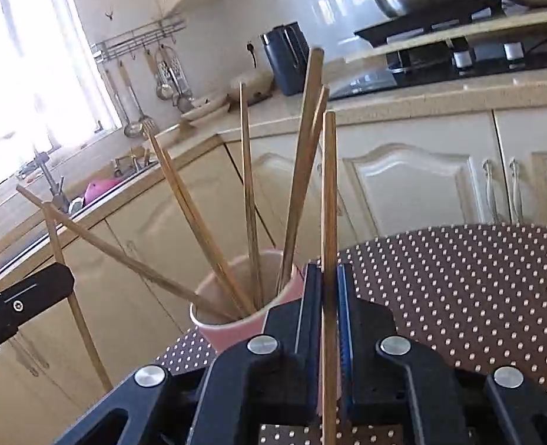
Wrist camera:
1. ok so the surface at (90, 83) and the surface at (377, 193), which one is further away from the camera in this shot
surface at (90, 83)
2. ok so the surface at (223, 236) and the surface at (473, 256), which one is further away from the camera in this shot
surface at (223, 236)
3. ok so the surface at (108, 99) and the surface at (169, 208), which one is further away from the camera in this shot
surface at (108, 99)
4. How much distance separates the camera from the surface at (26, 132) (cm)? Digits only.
115.4
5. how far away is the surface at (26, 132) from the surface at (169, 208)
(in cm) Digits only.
74.6
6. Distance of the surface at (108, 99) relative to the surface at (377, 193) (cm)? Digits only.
122.8
